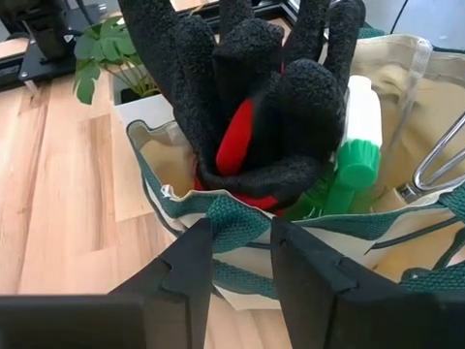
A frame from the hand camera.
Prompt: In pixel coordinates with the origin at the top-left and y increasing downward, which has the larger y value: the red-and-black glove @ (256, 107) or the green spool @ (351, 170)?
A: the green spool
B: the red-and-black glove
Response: A

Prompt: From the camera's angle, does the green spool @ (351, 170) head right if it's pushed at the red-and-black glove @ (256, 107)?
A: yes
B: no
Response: B

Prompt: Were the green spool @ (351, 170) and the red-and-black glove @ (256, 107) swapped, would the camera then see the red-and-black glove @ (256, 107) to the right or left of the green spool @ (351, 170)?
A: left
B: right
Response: B

